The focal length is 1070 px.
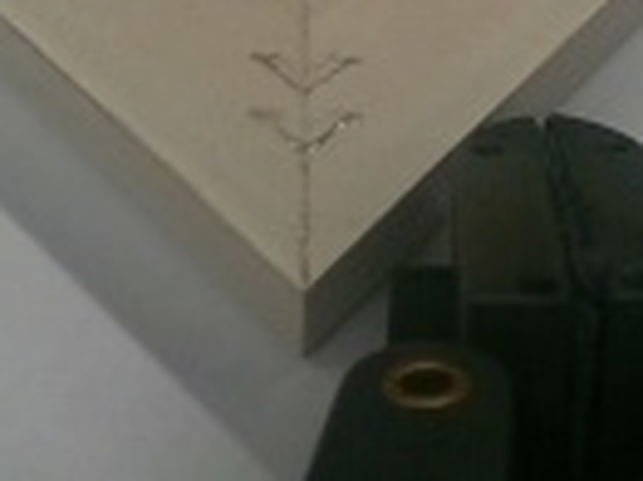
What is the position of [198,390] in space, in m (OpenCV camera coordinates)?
(-0.011, 0.014, 0.104)

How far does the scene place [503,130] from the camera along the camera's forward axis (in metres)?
0.093

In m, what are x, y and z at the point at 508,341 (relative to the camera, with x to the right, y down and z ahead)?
(0.013, 0.007, 0.072)

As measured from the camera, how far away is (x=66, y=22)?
0.316 ft

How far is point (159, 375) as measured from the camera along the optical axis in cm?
11.0

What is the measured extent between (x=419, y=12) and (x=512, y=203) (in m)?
0.025

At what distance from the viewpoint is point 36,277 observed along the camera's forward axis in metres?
0.113

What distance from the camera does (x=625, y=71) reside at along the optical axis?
12.2 cm

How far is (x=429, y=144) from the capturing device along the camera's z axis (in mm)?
93

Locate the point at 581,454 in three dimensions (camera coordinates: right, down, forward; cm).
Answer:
(1.8, 1.5, 7.4)

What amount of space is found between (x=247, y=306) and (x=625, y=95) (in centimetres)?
5.3

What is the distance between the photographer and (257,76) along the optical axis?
9.5 cm

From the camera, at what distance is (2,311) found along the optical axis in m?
0.112

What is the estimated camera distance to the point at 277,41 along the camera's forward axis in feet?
0.317
